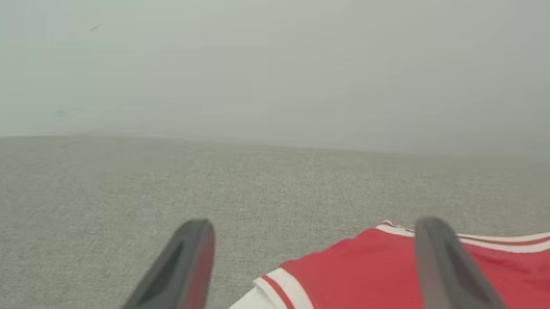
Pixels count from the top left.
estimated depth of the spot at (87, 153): 443 mm
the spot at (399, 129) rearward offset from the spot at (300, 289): 380 mm
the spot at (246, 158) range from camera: 434 mm
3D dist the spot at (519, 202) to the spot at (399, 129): 280 mm
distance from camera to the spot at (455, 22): 572 mm
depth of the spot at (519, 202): 366 mm
